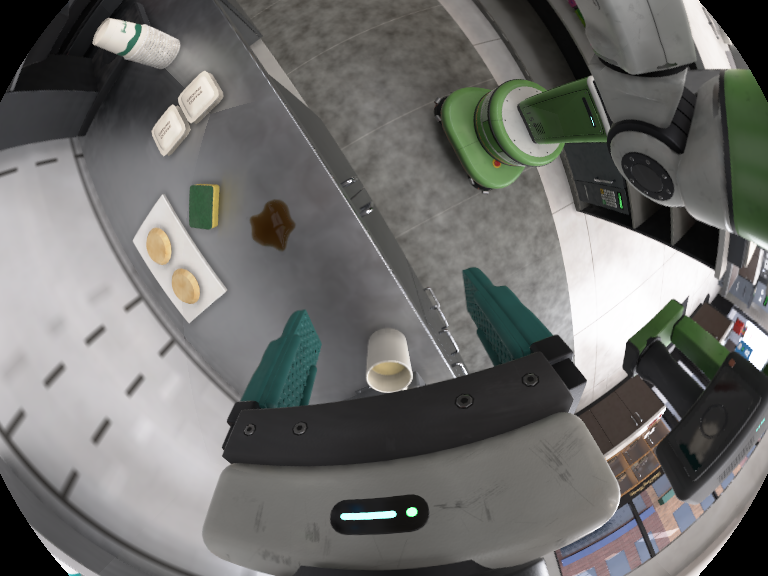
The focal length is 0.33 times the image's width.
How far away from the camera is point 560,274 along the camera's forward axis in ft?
5.28

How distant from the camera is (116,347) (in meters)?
0.38

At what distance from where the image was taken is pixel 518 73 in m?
1.03

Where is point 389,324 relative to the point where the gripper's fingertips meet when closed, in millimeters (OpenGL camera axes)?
(11, -72, -439)

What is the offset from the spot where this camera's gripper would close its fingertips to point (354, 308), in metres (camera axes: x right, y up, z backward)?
(-0.068, -0.033, -0.419)

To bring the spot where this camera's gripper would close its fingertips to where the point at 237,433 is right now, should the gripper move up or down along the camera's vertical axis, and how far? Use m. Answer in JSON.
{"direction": "down", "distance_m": 0.031}

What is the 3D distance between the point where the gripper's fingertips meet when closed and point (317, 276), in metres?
0.41

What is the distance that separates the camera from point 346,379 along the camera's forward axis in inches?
26.26

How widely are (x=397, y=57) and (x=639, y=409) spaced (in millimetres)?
4253

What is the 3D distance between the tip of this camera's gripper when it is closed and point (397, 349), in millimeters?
388

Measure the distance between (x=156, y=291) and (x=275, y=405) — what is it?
0.77 m

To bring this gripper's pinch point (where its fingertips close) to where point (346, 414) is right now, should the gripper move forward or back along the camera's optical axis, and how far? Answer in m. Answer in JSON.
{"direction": "back", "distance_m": 0.092}

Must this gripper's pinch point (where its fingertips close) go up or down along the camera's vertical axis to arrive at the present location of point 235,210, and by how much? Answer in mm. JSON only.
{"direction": "up", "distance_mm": 178}

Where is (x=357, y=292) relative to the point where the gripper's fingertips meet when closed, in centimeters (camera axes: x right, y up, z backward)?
(-5.9, 0.3, -40.2)

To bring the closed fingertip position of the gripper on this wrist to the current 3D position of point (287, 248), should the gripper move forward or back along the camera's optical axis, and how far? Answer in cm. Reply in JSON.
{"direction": "forward", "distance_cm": 35.5}

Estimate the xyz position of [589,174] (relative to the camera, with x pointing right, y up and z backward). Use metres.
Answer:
(1.213, 0.670, -1.070)

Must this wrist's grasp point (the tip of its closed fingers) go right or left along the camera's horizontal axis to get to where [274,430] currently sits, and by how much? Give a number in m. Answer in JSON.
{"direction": "left", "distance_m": 0.033}

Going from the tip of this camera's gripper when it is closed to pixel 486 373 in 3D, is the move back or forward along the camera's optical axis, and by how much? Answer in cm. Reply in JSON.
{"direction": "back", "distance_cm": 9.2}

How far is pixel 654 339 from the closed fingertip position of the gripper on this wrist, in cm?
28.1

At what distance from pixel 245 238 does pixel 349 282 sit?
0.25 metres
